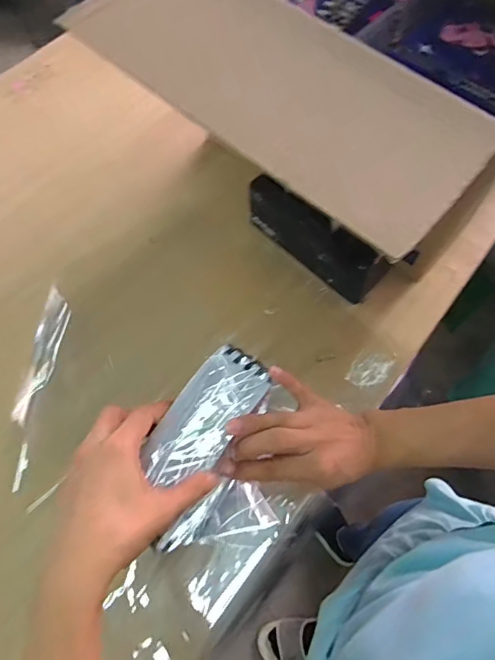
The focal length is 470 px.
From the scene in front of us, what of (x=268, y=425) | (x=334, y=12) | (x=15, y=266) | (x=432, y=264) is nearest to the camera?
(x=268, y=425)

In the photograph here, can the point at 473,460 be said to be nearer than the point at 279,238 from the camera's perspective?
Yes

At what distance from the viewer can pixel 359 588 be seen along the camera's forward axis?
43.5 centimetres

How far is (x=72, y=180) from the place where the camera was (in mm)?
770

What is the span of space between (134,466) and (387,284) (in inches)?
18.16

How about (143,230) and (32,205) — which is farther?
(32,205)

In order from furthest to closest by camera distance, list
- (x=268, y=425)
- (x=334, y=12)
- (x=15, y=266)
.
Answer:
(x=15, y=266)
(x=334, y=12)
(x=268, y=425)

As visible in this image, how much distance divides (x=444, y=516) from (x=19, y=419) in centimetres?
49.0

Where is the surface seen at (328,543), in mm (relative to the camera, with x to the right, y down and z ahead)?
(234, 603, 1403)

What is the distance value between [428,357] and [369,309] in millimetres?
1105

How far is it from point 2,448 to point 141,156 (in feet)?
1.475

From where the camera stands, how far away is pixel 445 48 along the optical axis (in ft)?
1.932

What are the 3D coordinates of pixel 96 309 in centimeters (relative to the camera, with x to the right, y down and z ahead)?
(-20.9, -3.1, 67.3)

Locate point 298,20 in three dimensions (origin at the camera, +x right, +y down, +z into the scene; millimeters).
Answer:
(50, -303, 438)

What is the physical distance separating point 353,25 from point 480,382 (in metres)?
1.205

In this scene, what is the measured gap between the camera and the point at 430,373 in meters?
1.649

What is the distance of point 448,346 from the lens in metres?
1.652

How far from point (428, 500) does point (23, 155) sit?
816 millimetres

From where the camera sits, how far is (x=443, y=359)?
1.655 meters

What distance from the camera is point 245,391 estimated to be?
1.314 ft

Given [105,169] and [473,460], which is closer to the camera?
[473,460]

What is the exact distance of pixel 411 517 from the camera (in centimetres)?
50.7

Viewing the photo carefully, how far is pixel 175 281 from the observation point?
692 mm
